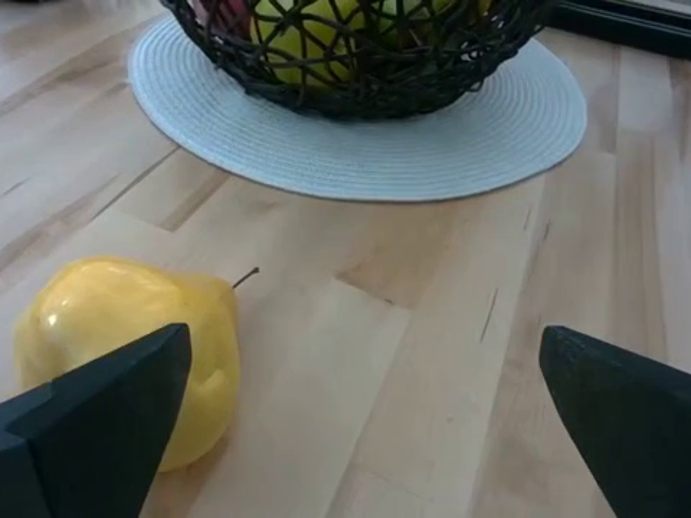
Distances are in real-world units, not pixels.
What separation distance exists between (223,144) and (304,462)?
21.9 cm

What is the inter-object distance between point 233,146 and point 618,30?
1.395ft

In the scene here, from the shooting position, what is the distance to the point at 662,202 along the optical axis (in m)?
0.330

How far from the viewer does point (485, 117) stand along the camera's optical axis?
375 millimetres

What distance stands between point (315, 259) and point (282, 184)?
2.58 inches

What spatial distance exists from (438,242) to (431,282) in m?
0.033

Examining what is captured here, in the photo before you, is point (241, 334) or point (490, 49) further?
point (490, 49)

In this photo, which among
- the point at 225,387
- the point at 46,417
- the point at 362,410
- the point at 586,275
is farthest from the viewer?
the point at 586,275

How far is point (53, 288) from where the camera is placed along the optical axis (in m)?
0.147

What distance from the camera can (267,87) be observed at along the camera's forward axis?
0.324 m

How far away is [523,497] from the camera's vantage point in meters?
0.190

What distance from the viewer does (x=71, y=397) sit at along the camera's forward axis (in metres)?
0.066

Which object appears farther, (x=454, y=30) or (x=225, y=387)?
(x=454, y=30)

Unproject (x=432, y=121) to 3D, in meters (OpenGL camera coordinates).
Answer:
(0.067, 0.106, -0.362)

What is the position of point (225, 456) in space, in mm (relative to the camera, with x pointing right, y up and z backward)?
(-48, -79, -183)

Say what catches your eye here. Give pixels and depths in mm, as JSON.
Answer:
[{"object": "smooth yellow pear", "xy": [114, 310], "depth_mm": 144}]

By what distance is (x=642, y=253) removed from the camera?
0.967 ft

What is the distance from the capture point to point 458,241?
285mm
